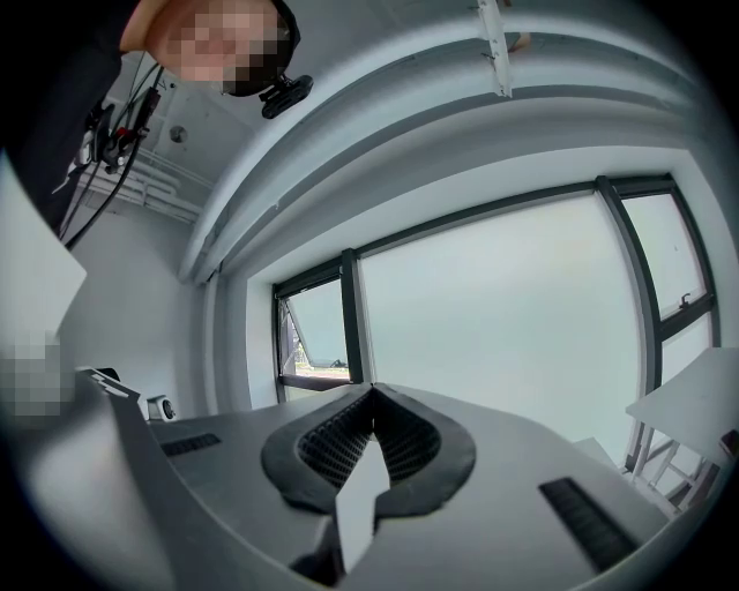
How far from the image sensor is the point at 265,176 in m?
0.707

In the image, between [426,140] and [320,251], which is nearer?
[426,140]

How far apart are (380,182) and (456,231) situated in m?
0.488

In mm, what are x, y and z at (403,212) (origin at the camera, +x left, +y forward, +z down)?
(-158, 822, -419)

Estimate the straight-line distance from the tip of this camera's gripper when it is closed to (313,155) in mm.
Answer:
881

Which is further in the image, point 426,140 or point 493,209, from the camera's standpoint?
point 493,209

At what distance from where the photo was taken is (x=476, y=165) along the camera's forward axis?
1.770ft

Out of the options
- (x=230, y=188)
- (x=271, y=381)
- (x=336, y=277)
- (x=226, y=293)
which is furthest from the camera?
(x=226, y=293)

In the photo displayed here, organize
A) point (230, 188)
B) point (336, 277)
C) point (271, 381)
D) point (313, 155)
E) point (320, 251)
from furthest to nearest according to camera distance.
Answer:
point (271, 381), point (336, 277), point (320, 251), point (230, 188), point (313, 155)

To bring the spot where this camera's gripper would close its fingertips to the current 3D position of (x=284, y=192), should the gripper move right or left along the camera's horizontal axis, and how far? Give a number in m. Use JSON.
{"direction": "left", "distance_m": 0.453}

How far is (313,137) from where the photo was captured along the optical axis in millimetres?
560

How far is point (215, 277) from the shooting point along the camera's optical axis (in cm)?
154.3

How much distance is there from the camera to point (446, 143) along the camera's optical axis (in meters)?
0.608

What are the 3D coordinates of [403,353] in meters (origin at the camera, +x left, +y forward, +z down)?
(-0.177, 0.948, 0.325)

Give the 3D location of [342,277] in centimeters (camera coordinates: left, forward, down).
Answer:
(19.5, 112.8, -12.2)

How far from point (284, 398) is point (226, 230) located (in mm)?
1457

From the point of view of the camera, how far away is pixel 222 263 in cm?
157.5

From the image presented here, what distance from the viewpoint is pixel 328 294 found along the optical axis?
1.323 metres

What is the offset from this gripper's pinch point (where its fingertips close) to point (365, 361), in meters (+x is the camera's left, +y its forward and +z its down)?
(0.032, 0.883, 0.334)

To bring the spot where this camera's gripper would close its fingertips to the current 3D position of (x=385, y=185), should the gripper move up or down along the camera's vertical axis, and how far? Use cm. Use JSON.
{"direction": "up", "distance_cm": 57.5}

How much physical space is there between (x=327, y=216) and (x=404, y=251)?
493 millimetres

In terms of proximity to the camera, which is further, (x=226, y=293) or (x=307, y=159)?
(x=226, y=293)

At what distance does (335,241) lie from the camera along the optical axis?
101.1 cm

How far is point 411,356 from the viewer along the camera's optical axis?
36.33 inches

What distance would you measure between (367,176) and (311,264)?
761mm

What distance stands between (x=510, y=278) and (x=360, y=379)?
965 mm

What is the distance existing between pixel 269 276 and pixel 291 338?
2.032 ft
